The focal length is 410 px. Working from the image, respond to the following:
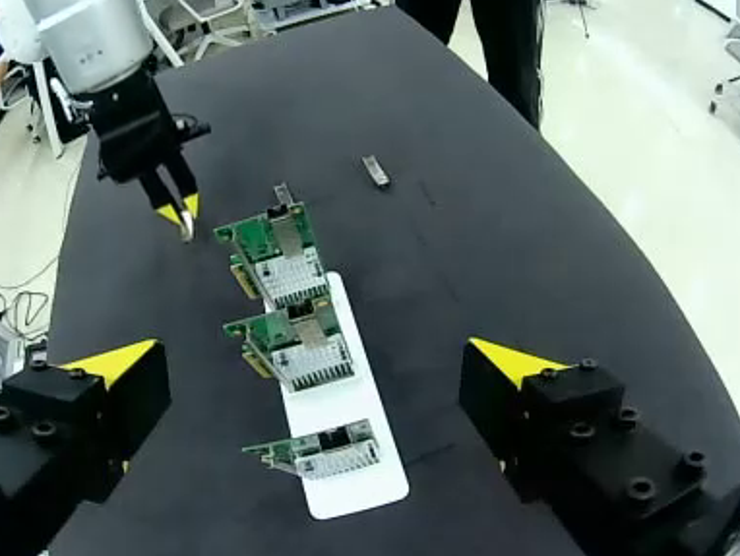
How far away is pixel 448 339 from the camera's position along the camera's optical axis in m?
0.363

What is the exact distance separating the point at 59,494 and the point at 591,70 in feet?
7.880

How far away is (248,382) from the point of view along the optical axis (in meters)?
0.361

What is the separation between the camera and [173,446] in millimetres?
331

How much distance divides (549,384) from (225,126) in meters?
0.603

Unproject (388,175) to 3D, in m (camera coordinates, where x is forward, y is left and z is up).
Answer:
(0.472, -0.022, 0.120)

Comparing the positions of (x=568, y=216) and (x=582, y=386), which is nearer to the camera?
(x=582, y=386)

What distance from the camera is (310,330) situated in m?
0.247

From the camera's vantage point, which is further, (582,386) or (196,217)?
(196,217)

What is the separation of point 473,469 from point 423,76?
53.6 cm

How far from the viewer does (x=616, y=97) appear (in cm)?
163.9

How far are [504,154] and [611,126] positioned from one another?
4.928ft

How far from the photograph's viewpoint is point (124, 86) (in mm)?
291

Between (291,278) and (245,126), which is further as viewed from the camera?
(245,126)

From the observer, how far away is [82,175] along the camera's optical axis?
56.0cm

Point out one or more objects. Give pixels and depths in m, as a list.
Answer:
- holder [370, 496]: 0.299 m
- loose modules [374, 167]: 0.475 m

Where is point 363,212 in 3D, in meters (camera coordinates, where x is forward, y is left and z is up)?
(0.448, 0.007, 0.072)

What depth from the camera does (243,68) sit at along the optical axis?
2.147 ft
